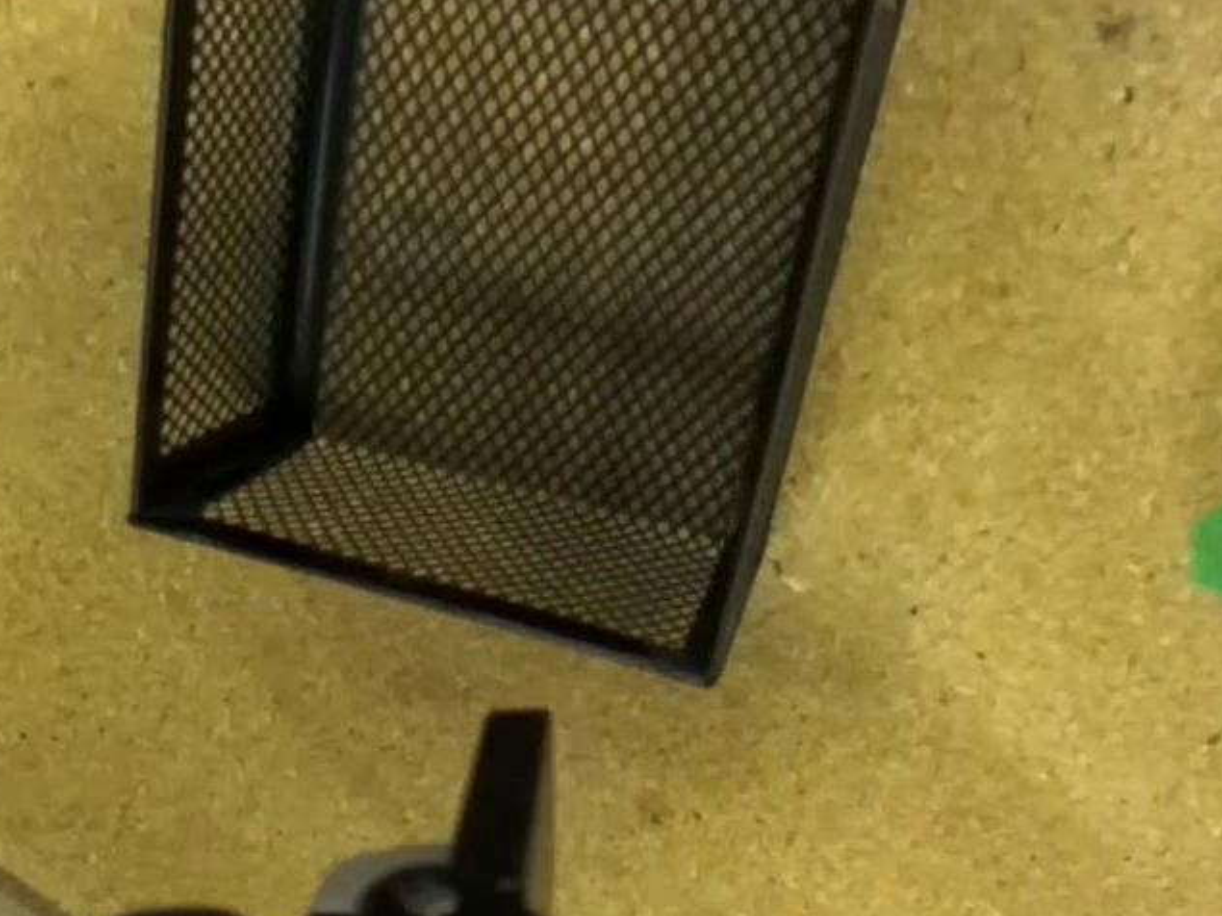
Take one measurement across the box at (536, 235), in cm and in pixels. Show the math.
Physical size ≈ 10.7 cm
Opposite edges: (158, 141), (824, 308)
Apparent size = √((824 − 158)² + (308 − 141)²) = 687 px
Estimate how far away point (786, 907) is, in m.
0.29
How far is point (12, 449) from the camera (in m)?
0.29
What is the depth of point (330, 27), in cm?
24.9
